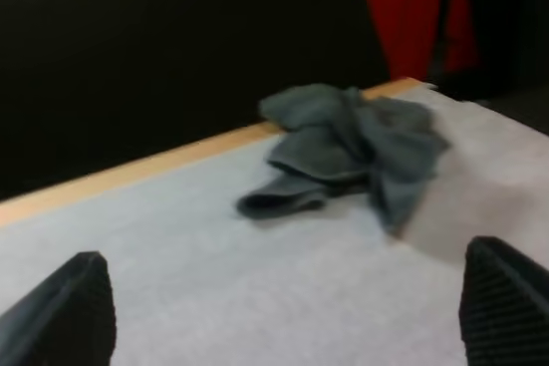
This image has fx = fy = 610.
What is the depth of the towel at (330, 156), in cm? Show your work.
Physical size ≈ 20.5 cm
Endpoints: (273, 150), (434, 168)
Size in pixels = √((434 − 273)² + (168 − 150)²) = 162 px
Distance from the camera = focal length × physical size ÷ size in pixels = 610 × 20.5 ÷ 162 = 77.2 cm
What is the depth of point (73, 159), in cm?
130.6
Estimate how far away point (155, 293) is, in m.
0.621
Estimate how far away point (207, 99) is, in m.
1.423
